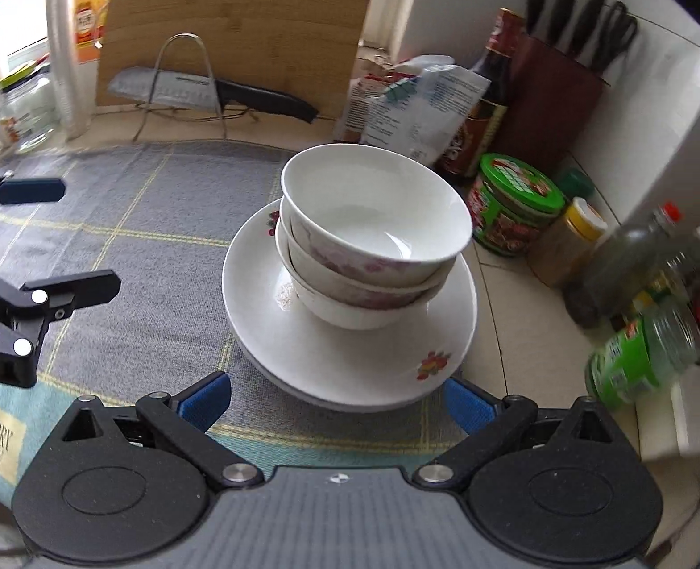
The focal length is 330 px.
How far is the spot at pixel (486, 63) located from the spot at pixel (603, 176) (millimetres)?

194mm

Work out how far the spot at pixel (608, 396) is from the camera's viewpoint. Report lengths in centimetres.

23.7cm

